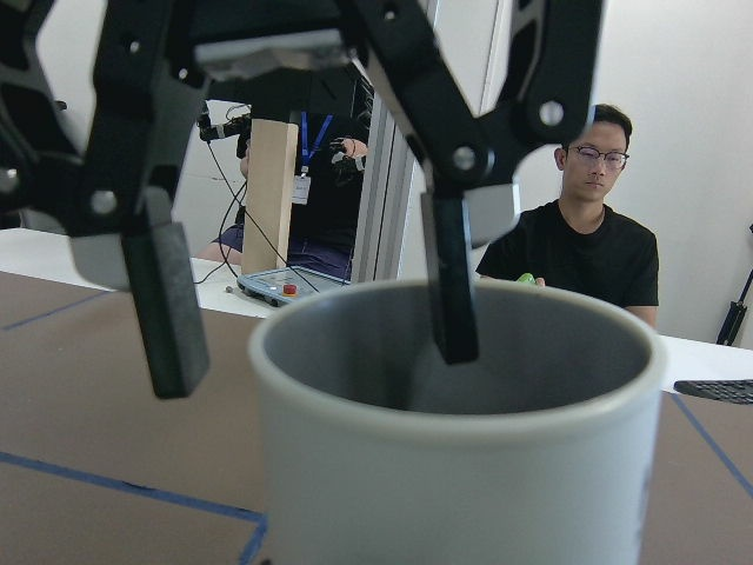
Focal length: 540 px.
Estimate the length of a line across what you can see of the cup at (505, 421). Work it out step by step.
True size ≈ 7.6 cm
Edges: (261, 421), (657, 421)
Size in pixels = 657 - 261 = 396 px
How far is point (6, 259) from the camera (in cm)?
125.8
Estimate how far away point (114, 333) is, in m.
0.654
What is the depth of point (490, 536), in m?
0.085
